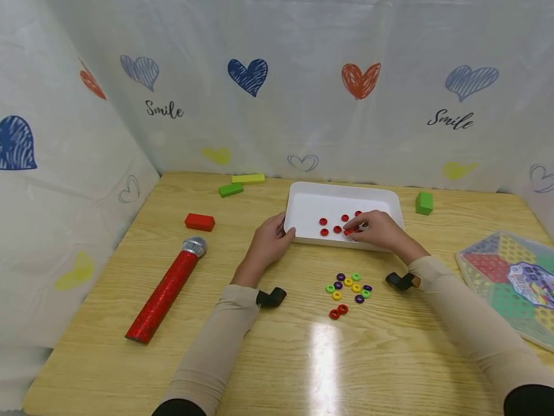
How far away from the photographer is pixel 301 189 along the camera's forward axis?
26.09 inches

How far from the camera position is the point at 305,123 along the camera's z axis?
1.947 ft

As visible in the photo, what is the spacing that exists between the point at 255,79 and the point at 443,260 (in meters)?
0.58

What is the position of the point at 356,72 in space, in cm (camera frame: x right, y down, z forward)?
(14.4, -27.2, 48.3)

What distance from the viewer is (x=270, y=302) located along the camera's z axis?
0.50m

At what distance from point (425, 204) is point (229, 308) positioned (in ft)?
1.75

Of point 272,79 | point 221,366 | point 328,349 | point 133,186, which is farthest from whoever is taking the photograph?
point 133,186

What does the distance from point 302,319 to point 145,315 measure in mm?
277

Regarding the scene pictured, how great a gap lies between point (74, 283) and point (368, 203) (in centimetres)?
64.1

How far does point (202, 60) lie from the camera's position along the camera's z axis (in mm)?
498

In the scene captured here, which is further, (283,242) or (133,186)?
(133,186)

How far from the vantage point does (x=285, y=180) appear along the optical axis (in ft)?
2.51

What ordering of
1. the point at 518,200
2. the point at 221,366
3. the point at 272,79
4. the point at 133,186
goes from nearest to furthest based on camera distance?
the point at 221,366 < the point at 272,79 < the point at 133,186 < the point at 518,200

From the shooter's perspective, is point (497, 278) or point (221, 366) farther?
point (497, 278)

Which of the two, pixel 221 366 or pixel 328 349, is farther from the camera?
pixel 328 349

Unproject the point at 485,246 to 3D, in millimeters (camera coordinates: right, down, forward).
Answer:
(472, 95, 592)

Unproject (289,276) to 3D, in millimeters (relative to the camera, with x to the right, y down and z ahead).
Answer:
(26, 159, 560)

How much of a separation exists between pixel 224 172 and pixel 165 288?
0.38m

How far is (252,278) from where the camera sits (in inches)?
19.96

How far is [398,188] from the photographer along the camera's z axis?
755mm

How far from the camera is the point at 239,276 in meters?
0.50

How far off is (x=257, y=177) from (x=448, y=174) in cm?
51.4

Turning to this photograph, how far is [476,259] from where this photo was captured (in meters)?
0.57
